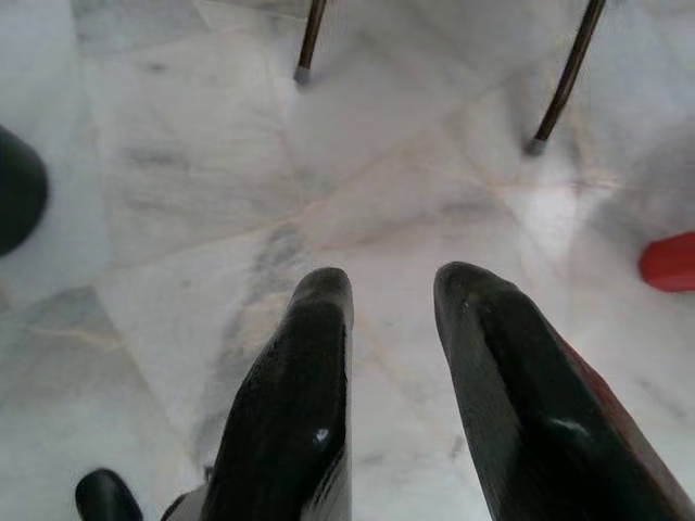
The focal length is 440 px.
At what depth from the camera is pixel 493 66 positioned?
2.594ft

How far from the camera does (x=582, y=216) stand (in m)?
0.698

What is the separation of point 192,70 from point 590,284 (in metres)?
0.759

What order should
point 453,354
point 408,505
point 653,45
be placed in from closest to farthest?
1. point 453,354
2. point 408,505
3. point 653,45

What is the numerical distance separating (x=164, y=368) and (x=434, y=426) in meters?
0.407

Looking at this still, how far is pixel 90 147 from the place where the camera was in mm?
742

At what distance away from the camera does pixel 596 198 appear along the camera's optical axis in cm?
70.4

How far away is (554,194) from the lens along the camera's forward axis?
704 millimetres

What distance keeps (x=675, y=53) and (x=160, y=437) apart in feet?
3.504

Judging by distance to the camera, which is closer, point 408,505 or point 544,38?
point 408,505

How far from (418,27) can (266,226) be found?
0.489 m

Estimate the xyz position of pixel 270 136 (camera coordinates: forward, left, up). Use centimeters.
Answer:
(72.7, 12.3, 20.3)

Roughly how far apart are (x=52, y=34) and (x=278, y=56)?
1.420 feet

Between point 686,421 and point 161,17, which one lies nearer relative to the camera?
point 686,421

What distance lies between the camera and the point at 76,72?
2.612 feet

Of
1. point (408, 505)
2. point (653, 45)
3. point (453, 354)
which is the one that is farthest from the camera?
point (653, 45)

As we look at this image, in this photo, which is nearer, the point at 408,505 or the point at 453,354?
the point at 453,354

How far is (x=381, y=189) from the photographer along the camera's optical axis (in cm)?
70.6

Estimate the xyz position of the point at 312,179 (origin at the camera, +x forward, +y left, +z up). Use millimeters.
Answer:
(708, 54, 128)

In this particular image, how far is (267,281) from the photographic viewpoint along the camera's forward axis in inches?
26.62

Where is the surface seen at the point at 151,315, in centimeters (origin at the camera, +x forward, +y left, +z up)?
(67.1, 29.6, -8.6)

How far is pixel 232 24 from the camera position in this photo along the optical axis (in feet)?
2.616

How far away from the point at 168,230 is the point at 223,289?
13.1 centimetres
